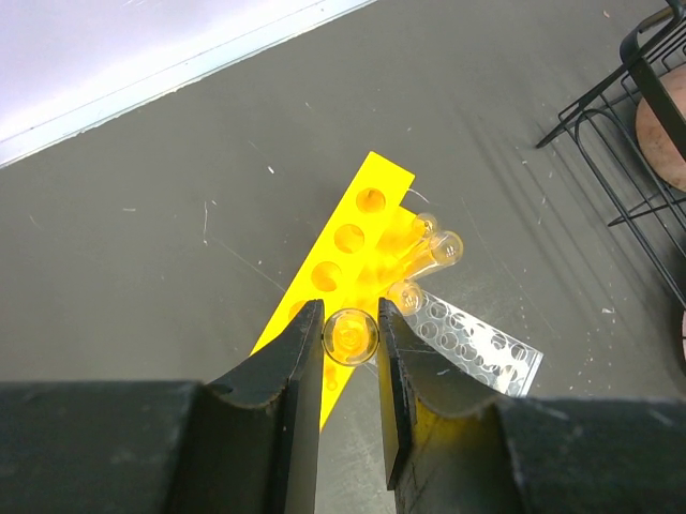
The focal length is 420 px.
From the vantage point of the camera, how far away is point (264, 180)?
1.315 ft

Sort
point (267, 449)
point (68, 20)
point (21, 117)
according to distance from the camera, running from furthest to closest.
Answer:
point (21, 117)
point (68, 20)
point (267, 449)

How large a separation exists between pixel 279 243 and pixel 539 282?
250 mm

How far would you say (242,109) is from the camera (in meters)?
0.41

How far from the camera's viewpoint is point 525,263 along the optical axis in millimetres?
400

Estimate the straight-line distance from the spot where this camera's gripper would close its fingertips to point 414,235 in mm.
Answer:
242

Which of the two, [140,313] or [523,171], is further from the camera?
[523,171]

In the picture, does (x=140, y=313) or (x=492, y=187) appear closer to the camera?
(x=140, y=313)

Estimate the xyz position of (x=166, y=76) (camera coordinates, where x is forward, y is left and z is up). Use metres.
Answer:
(0.416, 0.182, 0.182)

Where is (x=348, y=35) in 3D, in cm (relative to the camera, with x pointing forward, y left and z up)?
(43.2, 0.0, 23.1)

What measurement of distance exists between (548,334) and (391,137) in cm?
24.1

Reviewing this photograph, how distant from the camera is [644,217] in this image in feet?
1.36

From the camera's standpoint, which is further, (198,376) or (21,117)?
(21,117)

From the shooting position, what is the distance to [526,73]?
1.428 ft

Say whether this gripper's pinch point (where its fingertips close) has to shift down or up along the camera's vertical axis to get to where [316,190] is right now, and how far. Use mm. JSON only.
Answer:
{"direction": "up", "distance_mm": 84}

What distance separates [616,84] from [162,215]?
0.47m

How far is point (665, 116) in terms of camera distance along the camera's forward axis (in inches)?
10.70

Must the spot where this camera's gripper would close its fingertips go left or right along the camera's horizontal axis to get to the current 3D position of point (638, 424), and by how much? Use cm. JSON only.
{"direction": "right", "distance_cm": 2.1}

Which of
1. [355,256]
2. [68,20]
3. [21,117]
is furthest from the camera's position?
[21,117]

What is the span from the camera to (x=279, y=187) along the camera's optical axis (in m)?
0.40

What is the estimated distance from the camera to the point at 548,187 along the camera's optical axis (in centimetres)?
41.5

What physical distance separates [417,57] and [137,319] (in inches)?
14.78

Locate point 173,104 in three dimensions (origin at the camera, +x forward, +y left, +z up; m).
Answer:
(0.409, 0.173, 0.151)

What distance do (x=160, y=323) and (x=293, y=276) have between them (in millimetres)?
125

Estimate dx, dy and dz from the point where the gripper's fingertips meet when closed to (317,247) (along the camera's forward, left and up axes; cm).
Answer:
(15.1, 2.3, 2.6)

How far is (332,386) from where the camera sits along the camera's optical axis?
1.177ft

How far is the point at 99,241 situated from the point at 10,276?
0.08m
